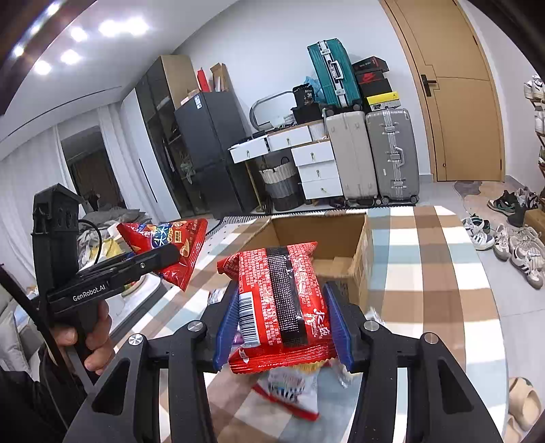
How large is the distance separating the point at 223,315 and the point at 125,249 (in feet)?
4.431

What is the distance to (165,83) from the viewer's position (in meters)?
2.056

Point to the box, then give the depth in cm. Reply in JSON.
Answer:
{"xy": [344, 232], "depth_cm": 36.1}

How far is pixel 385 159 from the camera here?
1498 millimetres

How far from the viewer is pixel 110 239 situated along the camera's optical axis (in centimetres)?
75.8

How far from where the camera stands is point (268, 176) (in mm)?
2073

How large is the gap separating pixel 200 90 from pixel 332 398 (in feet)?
9.922

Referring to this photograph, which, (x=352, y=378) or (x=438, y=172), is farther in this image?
(x=438, y=172)

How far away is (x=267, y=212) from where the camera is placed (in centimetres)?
236.3

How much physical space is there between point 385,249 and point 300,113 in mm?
1720

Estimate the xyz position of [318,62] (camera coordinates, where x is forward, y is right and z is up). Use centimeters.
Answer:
(131.0, 30.6, 147.8)

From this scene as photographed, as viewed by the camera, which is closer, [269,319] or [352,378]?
[269,319]

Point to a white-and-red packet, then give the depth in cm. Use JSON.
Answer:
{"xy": [292, 391], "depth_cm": 16.8}

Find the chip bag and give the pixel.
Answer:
[174,239]

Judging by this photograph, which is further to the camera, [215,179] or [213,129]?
[215,179]

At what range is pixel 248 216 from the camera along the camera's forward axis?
8.284ft

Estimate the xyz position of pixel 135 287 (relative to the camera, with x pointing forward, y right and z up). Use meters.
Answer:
(0.723, -0.641, -0.226)

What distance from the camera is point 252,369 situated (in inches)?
3.51

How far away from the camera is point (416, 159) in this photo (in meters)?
1.380

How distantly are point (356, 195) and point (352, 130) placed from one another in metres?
0.593
